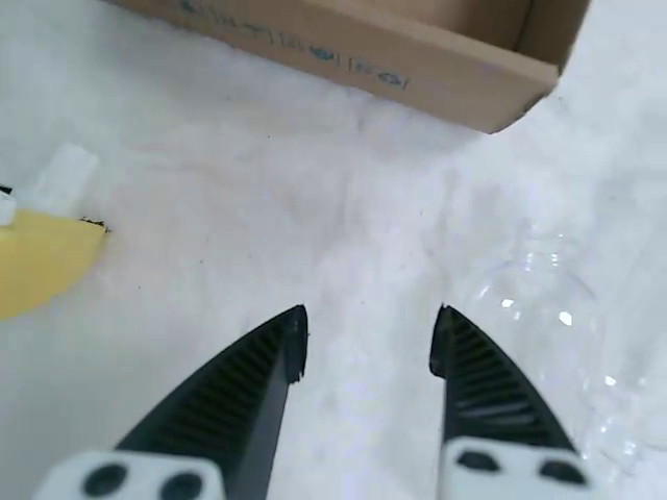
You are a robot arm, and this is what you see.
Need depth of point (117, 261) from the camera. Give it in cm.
Around 17.5 cm.
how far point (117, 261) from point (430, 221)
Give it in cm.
The distance is about 11.8 cm.
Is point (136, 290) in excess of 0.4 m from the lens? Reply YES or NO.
NO
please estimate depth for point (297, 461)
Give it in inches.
The camera is 6.9 in from point (297, 461).
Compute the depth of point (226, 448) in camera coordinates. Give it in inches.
The camera is 3.2 in from point (226, 448).
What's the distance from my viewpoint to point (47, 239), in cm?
14.1 cm, roughly.
